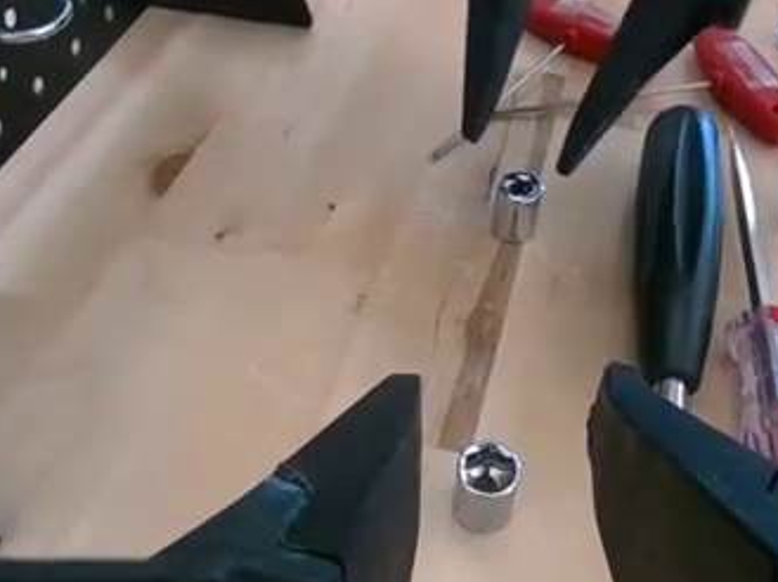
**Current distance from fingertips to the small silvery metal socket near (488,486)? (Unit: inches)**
Roughly 3.3in

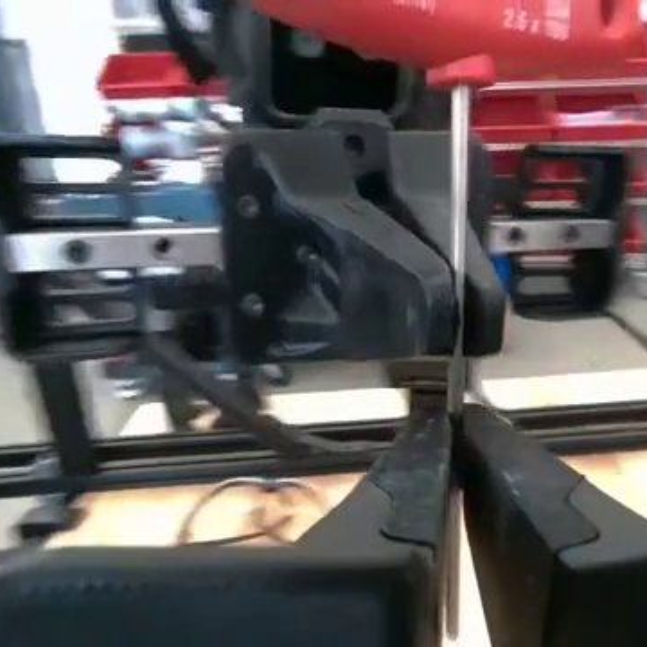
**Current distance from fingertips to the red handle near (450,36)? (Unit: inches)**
Roughly 2.6in

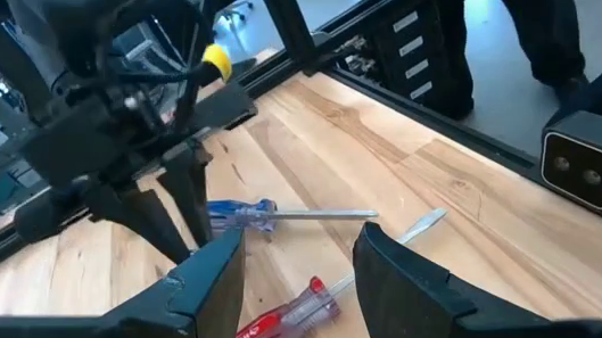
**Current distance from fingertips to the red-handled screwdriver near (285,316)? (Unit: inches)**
Roughly 6.1in

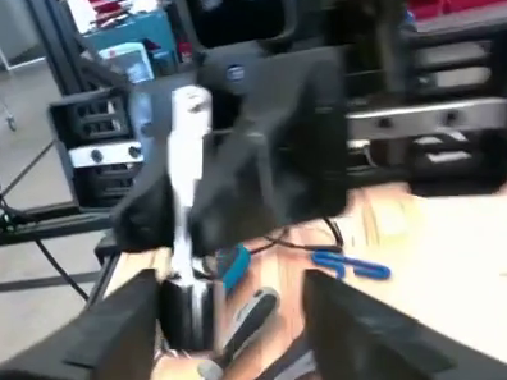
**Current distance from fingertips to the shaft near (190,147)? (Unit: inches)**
Roughly 1.6in

